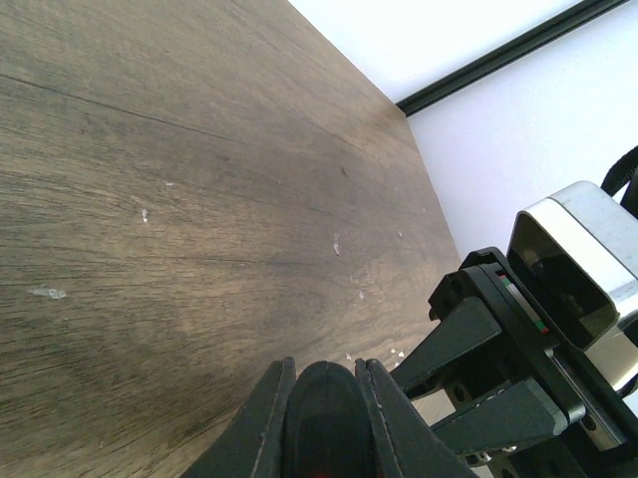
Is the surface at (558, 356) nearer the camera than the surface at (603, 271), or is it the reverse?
The surface at (603, 271)

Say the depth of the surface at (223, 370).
~16.5 cm

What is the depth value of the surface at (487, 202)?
~76.1 cm

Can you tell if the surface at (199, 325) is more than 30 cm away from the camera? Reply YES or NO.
NO

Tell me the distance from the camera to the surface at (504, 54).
~73.7 cm

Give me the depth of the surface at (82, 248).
~13.2 cm

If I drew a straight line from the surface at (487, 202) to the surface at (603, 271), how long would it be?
~70.4 cm

